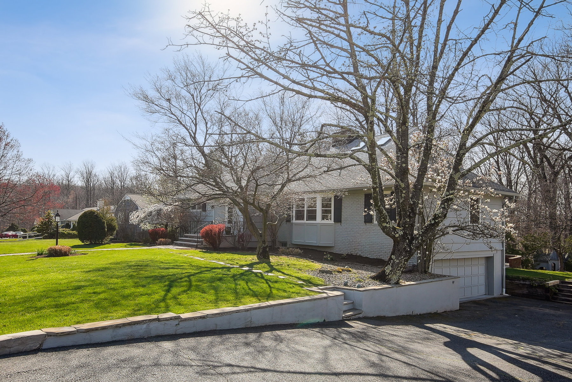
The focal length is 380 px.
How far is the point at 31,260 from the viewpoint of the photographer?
11.7 meters

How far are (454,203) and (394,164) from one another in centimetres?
380

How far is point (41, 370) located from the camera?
12.7 feet

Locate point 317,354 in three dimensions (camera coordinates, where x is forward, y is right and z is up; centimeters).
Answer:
(516, 44, -225)

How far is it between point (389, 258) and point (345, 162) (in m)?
7.86

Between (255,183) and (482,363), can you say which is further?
(255,183)

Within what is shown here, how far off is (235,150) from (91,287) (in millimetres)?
5990

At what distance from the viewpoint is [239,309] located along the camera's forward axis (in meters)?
6.27

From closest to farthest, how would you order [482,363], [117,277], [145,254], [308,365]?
[308,365], [482,363], [117,277], [145,254]

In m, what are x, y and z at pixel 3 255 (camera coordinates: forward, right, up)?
(14.47, -10.86, -2.47)

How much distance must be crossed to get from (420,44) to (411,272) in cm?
718

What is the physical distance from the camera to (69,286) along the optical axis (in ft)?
22.5

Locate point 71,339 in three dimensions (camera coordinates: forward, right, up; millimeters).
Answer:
(4656, -2652, -1837)

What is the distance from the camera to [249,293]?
754cm

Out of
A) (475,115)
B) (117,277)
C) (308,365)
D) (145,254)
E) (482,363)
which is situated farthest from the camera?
(145,254)

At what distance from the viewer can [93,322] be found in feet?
16.6

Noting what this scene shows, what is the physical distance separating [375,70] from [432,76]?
4.41ft

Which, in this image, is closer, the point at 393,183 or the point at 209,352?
the point at 209,352

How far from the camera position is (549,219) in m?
21.0

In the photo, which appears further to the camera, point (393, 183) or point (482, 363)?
point (393, 183)

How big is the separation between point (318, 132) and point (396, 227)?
11.0ft

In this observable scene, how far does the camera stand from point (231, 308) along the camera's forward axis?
629 cm

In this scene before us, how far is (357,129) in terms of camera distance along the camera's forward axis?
11.1m
